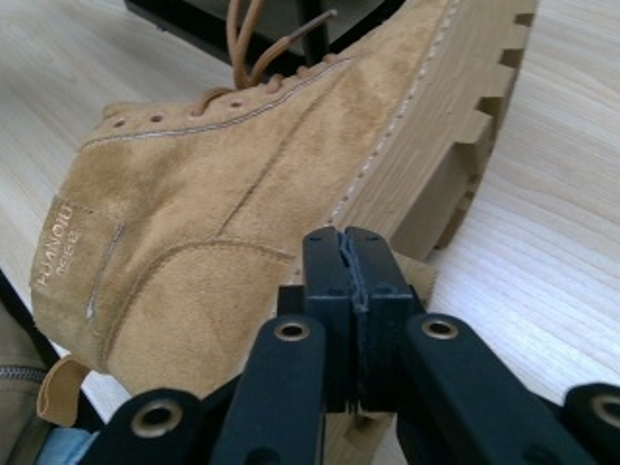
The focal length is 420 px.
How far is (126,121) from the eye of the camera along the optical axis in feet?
0.58

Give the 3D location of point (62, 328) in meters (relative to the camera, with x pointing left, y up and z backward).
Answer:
(0.092, -0.036, -0.154)

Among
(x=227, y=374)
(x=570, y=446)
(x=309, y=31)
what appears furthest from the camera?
(x=309, y=31)

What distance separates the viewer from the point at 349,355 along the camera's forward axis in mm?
80

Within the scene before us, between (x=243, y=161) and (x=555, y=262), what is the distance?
0.540 ft

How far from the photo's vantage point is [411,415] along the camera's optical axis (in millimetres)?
71

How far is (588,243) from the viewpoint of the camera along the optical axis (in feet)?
0.71

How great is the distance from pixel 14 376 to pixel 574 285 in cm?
31.2

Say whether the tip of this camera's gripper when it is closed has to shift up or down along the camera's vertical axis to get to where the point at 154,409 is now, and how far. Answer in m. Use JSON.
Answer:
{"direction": "down", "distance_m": 0.017}

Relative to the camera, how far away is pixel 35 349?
10.28 inches

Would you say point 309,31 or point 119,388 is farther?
point 309,31

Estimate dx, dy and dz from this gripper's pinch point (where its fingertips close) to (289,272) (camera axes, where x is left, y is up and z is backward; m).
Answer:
(0.014, -0.006, -0.020)

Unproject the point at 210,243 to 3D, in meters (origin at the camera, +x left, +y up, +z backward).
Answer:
(0.033, -0.003, -0.139)

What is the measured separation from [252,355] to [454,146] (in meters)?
0.10

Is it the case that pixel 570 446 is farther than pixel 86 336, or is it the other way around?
pixel 86 336

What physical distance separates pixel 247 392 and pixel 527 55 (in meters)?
0.33

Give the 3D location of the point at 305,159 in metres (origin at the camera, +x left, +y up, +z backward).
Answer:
(0.002, 0.025, -0.147)

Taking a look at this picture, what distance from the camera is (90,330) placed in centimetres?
14.8

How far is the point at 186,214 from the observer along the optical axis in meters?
0.15

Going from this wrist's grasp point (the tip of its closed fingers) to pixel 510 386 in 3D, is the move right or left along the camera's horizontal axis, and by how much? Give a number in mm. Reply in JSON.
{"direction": "right", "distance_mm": 19}

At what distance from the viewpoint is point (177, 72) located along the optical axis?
0.34 metres

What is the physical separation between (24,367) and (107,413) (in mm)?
89

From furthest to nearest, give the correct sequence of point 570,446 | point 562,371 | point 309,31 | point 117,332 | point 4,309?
1. point 4,309
2. point 309,31
3. point 562,371
4. point 117,332
5. point 570,446

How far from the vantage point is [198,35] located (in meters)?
0.35

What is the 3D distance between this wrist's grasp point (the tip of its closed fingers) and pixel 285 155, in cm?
5.2

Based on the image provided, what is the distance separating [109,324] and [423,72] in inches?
5.60

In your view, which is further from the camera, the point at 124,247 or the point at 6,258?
the point at 6,258
